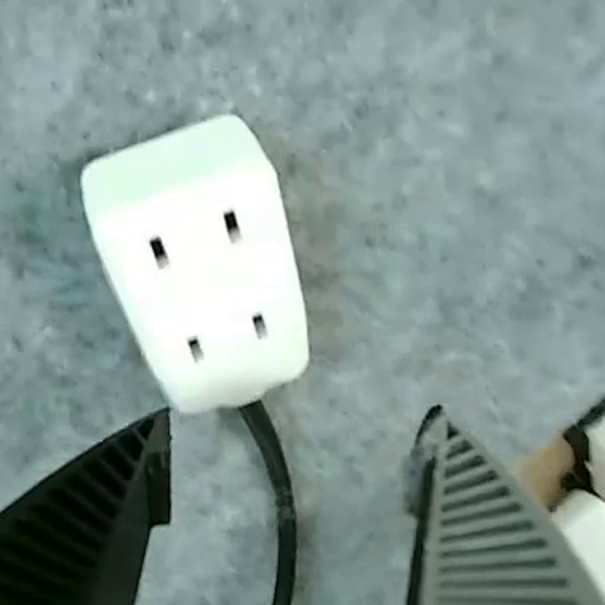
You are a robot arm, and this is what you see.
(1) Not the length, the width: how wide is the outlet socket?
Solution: about 0.029 metres
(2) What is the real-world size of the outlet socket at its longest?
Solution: about 0.049 metres
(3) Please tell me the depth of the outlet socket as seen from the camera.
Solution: about 0.112 metres
